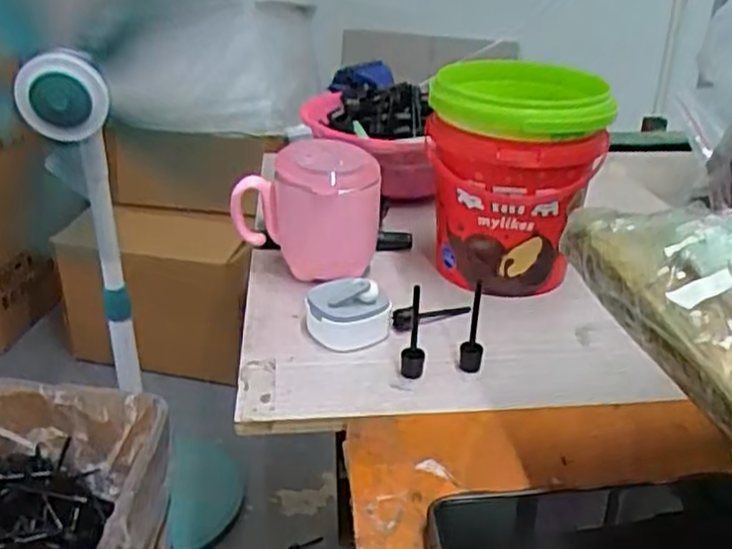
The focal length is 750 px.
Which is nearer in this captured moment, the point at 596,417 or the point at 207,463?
the point at 596,417

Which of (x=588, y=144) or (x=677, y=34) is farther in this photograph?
(x=677, y=34)

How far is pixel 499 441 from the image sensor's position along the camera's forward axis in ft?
1.391

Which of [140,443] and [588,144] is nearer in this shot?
[588,144]

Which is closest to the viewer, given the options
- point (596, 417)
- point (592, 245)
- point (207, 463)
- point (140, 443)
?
point (592, 245)

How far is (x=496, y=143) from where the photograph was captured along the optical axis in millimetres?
507

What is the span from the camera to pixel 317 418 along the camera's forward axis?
44.0 cm

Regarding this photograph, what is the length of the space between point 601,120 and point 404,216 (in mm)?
246

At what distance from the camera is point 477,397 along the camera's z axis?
0.460m

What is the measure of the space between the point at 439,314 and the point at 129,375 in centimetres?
81.9

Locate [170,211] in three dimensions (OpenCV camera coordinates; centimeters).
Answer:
(-44.2, -14.2, 171.1)

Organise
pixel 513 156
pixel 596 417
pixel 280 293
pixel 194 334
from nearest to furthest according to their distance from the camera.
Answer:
pixel 596 417 → pixel 513 156 → pixel 280 293 → pixel 194 334

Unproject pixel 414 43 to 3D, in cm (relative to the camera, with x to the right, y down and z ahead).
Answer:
(10.8, -51.1, 164.8)

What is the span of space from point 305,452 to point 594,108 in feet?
3.360

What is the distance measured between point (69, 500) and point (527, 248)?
622mm

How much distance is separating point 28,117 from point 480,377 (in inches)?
28.58

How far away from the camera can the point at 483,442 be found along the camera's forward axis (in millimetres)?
422

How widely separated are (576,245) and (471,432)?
13.5 cm

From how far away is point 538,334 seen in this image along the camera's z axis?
523mm

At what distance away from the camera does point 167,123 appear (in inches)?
77.07

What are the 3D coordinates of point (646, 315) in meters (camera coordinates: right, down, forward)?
(0.109, 0.016, 0.285)

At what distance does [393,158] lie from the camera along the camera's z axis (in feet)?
2.192

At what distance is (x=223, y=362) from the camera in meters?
1.681
